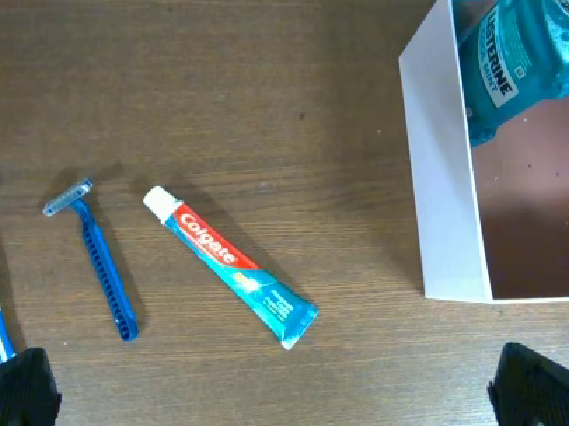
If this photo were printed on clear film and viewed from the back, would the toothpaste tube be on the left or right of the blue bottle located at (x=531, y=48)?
right
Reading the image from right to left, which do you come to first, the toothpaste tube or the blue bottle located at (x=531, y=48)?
the blue bottle
